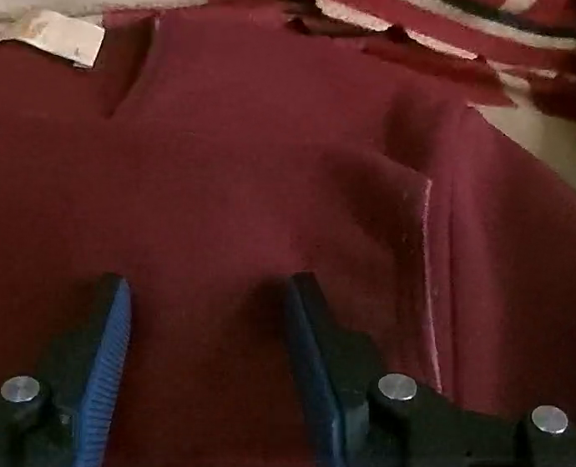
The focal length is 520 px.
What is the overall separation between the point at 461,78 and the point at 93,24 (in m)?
0.143

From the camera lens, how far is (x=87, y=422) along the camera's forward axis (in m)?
0.075

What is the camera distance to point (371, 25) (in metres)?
0.178

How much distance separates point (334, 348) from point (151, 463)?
47 millimetres

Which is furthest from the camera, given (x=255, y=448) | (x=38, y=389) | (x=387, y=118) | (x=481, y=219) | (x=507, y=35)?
(x=507, y=35)

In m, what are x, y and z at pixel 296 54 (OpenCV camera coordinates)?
(0.004, -0.061, 0.170)

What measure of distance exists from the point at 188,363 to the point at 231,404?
0.014 m

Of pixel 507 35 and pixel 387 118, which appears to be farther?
pixel 507 35

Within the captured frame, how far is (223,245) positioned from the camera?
0.126 meters

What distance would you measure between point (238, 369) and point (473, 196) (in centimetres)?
7.8

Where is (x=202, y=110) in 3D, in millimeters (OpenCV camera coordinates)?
(-25, -37, 150)

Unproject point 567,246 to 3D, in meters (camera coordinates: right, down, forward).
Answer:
(0.078, 0.006, 0.128)

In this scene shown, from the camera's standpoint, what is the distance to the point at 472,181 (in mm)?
140

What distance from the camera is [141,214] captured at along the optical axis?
127 mm

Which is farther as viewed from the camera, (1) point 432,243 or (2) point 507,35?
(2) point 507,35

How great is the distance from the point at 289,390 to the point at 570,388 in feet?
0.232

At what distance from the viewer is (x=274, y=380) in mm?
112

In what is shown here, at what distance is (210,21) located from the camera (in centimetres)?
17.4

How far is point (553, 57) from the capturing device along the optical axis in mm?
184

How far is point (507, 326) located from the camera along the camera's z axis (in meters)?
0.120

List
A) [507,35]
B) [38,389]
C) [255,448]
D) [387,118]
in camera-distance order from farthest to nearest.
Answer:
[507,35] > [387,118] > [255,448] > [38,389]

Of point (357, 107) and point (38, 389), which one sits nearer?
point (38, 389)

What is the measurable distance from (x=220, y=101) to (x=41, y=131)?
5.6cm
